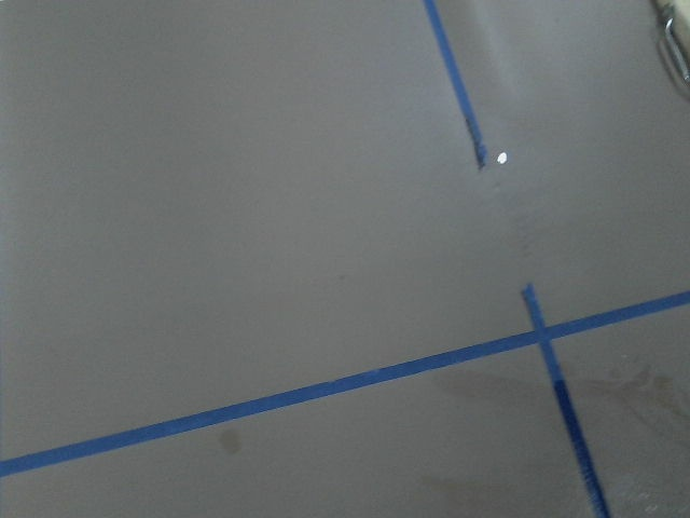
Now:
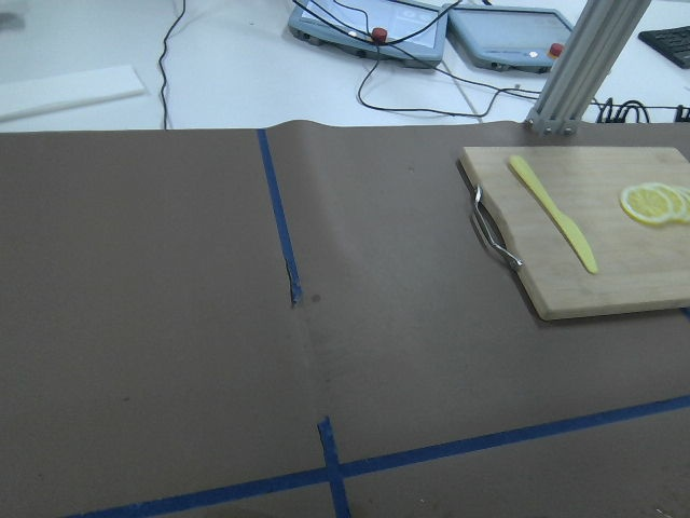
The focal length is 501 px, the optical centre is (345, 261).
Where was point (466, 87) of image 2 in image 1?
out of view
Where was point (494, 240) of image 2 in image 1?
[685, 73]
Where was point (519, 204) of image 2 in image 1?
out of view
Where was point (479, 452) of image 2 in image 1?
[674, 311]
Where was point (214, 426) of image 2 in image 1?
[427, 297]
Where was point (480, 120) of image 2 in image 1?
out of view
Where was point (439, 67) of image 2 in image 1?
out of view
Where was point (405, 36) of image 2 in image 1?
out of view
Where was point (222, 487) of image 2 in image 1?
[446, 351]
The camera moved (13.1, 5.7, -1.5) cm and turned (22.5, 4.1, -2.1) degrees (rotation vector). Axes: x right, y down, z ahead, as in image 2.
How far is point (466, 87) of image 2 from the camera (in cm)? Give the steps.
In image 1: out of view, so can't triangulate
Estimated depth ≈ 93.3 cm
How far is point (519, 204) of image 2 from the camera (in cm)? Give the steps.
In image 1: out of view, so can't triangulate
Estimated depth ≈ 56.0 cm
